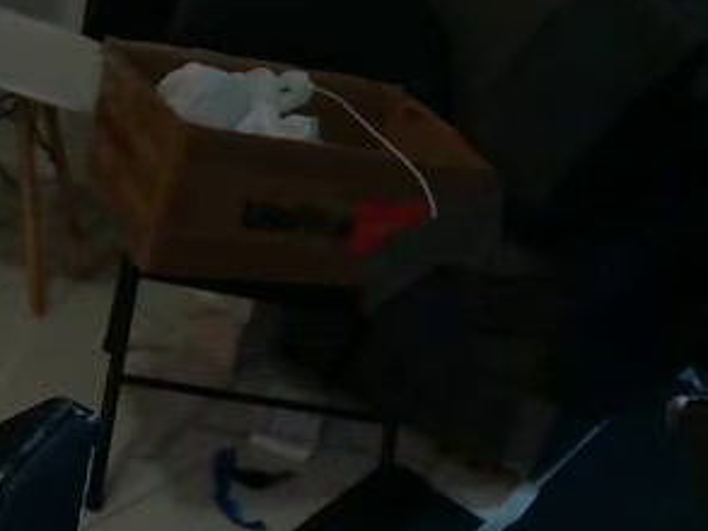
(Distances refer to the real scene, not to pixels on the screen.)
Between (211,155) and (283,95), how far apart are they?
0.15m

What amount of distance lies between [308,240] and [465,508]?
584 mm

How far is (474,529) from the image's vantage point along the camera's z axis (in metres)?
1.43

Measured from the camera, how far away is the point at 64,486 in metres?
0.10

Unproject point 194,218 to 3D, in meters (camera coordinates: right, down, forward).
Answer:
(-0.166, -0.051, 1.028)

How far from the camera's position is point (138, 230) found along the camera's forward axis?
3.473ft

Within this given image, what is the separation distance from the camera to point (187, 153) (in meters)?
0.99

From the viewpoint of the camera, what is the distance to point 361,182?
1.08 metres

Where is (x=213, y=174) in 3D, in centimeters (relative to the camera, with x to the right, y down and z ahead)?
(-14.3, -9.4, 101.1)

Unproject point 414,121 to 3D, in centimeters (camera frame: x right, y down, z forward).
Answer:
(8.4, -19.9, 136.7)

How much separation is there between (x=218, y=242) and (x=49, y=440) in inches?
37.99

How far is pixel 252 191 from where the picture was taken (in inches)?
40.73

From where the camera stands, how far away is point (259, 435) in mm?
1476

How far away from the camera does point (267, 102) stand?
41.88 inches

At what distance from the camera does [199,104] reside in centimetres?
100.7
